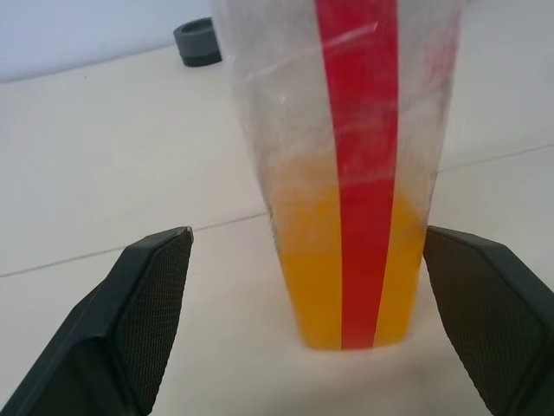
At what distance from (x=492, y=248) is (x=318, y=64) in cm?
5.5

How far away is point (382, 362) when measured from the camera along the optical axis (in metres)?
0.11

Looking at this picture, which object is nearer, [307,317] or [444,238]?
[444,238]

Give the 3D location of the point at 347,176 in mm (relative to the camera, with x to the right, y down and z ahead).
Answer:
(16, -7, 75)

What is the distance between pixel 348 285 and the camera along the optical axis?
9.5 cm

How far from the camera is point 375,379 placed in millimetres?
108

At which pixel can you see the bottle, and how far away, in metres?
[354, 164], 0.074 metres

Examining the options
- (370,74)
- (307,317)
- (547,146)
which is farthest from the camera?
(547,146)

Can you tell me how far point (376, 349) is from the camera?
4.54 inches

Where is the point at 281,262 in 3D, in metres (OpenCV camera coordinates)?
(0.002, 0.016, 0.100)

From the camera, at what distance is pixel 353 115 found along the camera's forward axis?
0.231 feet

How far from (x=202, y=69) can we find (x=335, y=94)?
32.9cm

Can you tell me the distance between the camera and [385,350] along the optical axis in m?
0.11

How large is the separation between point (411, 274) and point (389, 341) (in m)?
0.03

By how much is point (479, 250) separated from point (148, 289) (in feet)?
0.23

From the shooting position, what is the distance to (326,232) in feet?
0.27

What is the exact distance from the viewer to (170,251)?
0.08 m

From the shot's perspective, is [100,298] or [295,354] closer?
[100,298]
